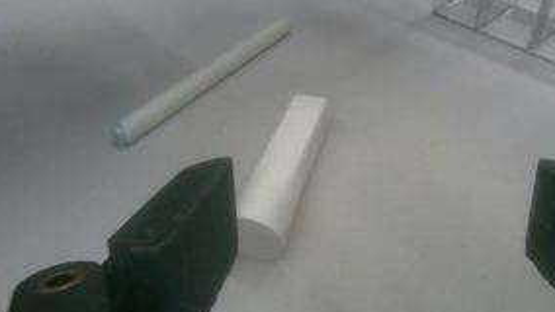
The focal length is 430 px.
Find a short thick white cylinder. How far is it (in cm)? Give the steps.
Position in the image: (286, 170)
Edge pixels: (255, 168), (305, 184)
Size in the image = √((305 − 255)² + (184 − 168)²) = 52 px
True size ≈ 2.3 cm
Distance = focal length × true size / size in the image = 430 × 2.3 / 52 = 19.0 cm
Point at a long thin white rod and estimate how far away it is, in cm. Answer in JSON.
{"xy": [202, 75], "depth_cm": 25.6}
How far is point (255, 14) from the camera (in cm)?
33.3
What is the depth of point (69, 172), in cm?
21.4
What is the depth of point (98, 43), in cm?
30.0
